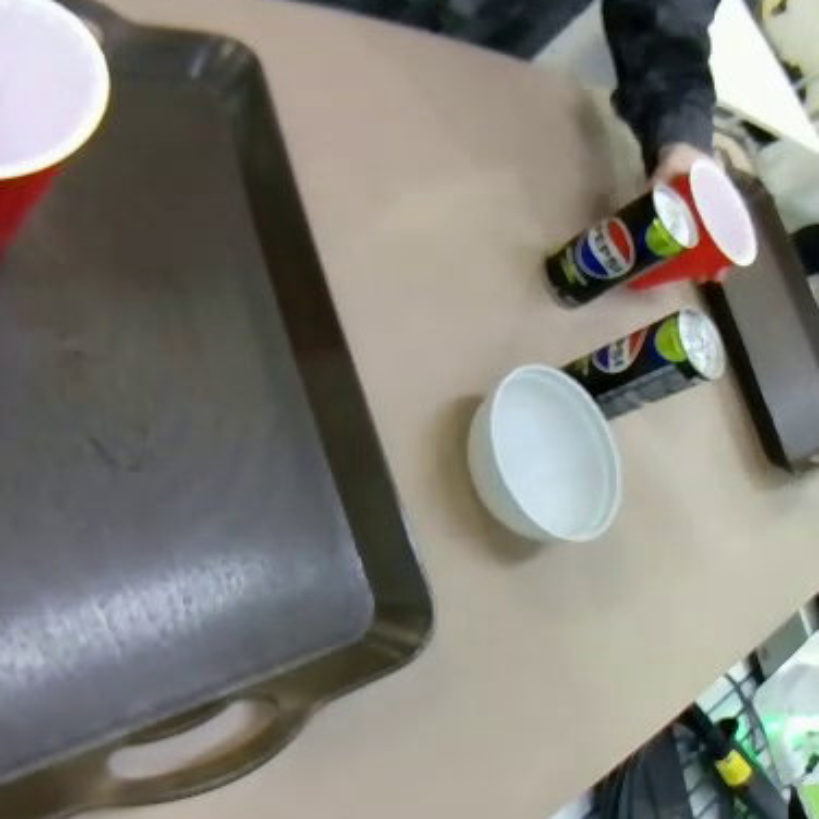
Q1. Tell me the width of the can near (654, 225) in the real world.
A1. About 4.6 cm, judging by the image.

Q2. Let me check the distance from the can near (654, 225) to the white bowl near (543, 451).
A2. My estimate is 18.4 cm.

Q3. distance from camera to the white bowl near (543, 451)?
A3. Its depth is about 53.0 cm.

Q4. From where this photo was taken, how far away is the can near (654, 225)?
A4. 53.4 cm or so.

